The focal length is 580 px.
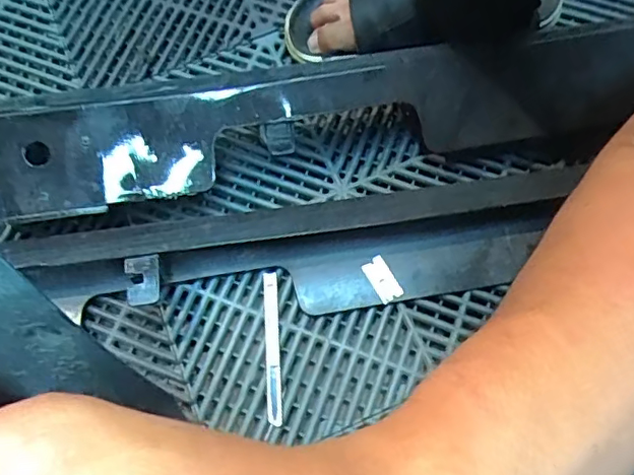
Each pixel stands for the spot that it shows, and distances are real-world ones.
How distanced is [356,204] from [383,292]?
8.4 centimetres

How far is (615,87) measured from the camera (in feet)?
1.736

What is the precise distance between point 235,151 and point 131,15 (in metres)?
0.201

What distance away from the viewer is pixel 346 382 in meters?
0.505

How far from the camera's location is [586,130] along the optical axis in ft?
1.756

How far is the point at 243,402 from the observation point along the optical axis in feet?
1.629

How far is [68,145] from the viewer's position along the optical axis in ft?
1.625

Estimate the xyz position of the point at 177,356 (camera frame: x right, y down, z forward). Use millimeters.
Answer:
(-123, 105, 513)

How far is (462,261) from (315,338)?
0.493ft

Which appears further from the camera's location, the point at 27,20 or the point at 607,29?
the point at 27,20

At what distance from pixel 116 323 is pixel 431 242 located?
294 millimetres

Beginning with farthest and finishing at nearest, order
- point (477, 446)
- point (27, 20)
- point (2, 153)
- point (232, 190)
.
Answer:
1. point (27, 20)
2. point (232, 190)
3. point (2, 153)
4. point (477, 446)

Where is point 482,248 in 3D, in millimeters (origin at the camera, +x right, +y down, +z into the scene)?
(150, 10, 529)

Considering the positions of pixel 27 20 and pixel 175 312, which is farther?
pixel 27 20

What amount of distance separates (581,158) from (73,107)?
460mm

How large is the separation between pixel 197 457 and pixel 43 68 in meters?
0.609

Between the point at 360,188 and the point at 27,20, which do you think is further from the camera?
the point at 27,20

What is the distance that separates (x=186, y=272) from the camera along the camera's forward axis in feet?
1.723

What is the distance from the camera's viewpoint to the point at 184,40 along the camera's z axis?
0.624 m

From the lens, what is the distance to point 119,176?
0.502m

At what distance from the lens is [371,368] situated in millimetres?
505

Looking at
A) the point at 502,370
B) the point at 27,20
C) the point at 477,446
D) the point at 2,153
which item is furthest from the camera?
the point at 27,20

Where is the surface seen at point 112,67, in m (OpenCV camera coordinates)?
(-0.217, -0.180, 0.616)
